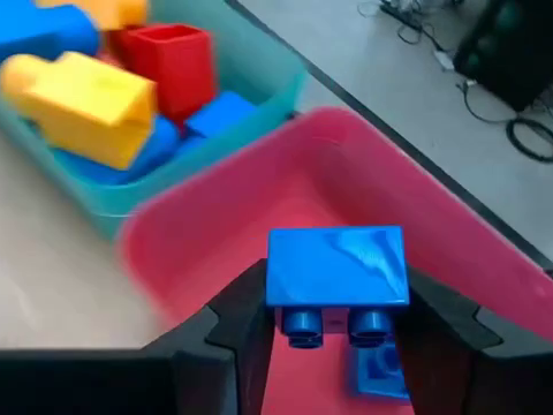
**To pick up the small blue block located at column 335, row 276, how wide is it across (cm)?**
3.0

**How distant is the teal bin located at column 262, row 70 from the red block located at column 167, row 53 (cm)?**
5.1

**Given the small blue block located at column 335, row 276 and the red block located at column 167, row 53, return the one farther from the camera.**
red block

